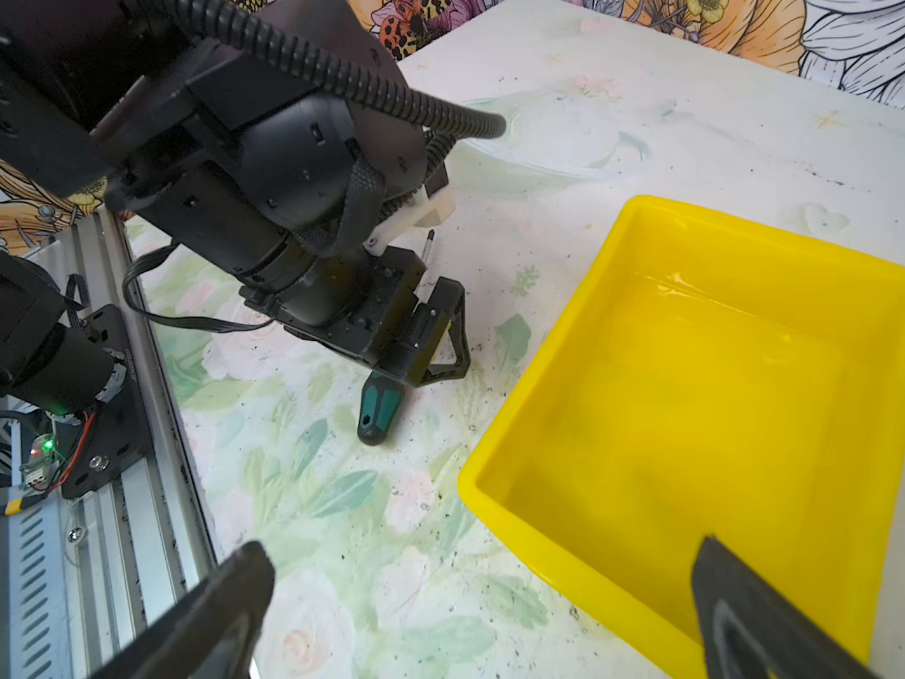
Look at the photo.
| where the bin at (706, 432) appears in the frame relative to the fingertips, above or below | above |
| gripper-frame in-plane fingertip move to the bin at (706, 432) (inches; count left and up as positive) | -6.2, -4.3 |
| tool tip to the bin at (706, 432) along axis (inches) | 6.5 |
